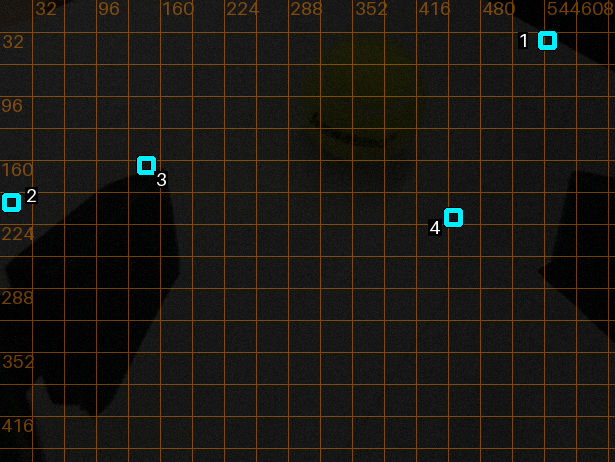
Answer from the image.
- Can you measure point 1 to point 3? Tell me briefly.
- The Euclidean distance from point 1 to point 3 measures 34.1 centimeters.
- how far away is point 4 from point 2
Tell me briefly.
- The segment joining point 2 and point 4 has a length of 22.6 centimeters.
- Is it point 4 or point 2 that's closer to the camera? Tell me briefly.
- Of point 4 and point 2, nearest the camera position is point 2.
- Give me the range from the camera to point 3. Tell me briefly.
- In this image, the depth of point 3 is roughly 24.3 centimeters.
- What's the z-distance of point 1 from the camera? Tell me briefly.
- In this image, the depth of point 1 is roughly 37.1 centimeters.
